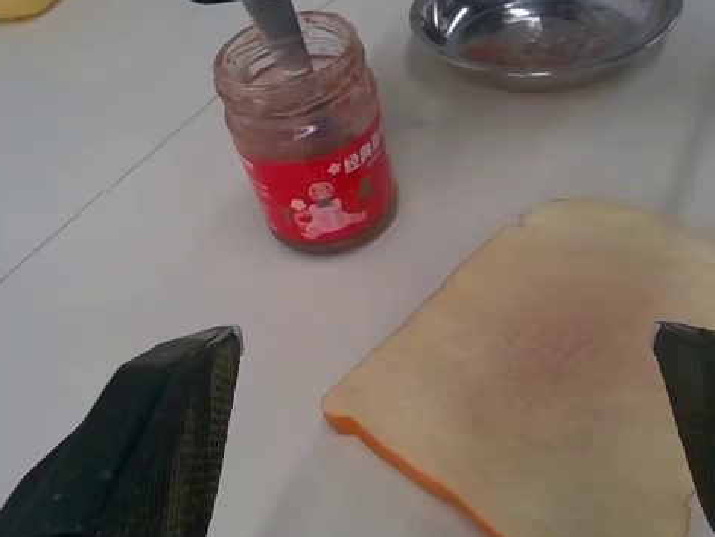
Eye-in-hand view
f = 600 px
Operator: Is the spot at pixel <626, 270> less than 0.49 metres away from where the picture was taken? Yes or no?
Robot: Yes.
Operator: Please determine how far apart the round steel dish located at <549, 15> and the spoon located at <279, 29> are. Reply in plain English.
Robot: It comes to 0.202 metres.
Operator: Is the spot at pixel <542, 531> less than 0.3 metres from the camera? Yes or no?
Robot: Yes.
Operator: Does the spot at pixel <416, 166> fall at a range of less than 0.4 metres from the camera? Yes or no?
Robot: Yes.
